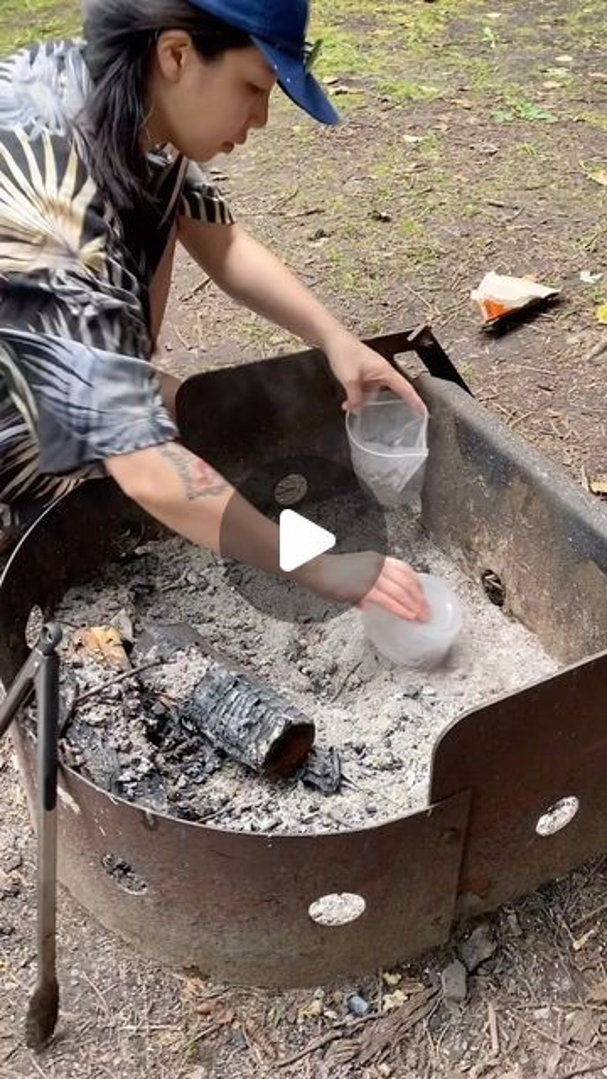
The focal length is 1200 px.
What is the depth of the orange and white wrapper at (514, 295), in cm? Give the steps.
Endpoints: (482, 324), (559, 291)
True span ≈ 20.5 cm
Span in the image = √((559 - 482)² + (324 - 291)²) = 84 px
Depth = focal length × true span / span in the image = 1200 × 20.5 / 84 = 292.9 cm
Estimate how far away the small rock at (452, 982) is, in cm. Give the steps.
Endpoints: (452, 959), (458, 1004)
True span ≈ 6.0 cm
Span in the image = √((458 - 452)² + (1004 - 959)²) = 45 px
Depth = focal length × true span / span in the image = 1200 × 6.0 / 45 = 160.0 cm
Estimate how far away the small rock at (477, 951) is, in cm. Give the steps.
Endpoints: (460, 960), (495, 932)
True span ≈ 6.2 cm
Span in the image = √((495 - 460)² + (960 - 932)²) = 45 px
Depth = focal length × true span / span in the image = 1200 × 6.2 / 45 = 165.3 cm
